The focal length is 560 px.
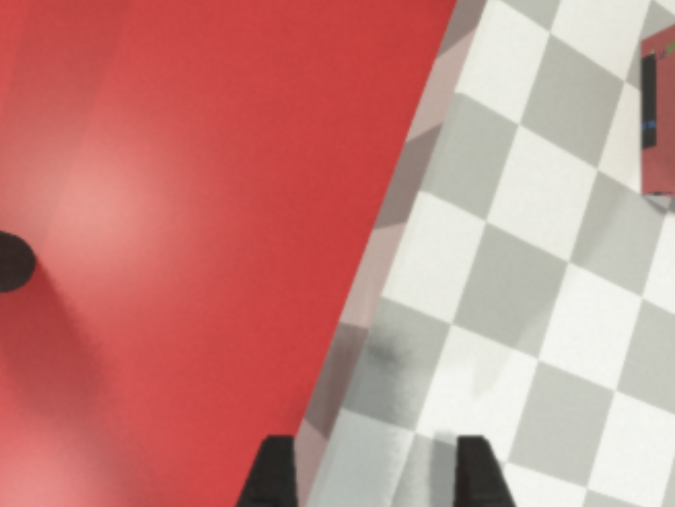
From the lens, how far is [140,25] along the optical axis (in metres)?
0.932

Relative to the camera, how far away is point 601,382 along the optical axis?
160 millimetres

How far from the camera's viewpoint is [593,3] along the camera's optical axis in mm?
164

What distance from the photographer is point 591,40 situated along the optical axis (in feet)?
0.537

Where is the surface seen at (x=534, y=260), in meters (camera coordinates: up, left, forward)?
(-0.002, -0.055, 0.155)

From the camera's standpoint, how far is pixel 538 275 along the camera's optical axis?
15.5 centimetres

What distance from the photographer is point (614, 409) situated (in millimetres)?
161

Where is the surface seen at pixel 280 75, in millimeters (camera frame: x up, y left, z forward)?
(310, 96, 997)

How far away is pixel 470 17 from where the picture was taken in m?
0.164

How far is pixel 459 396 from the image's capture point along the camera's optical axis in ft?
0.479

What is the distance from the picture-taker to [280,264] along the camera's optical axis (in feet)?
3.223

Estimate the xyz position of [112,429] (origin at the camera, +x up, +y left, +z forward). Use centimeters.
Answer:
(-27.7, 35.1, 89.3)
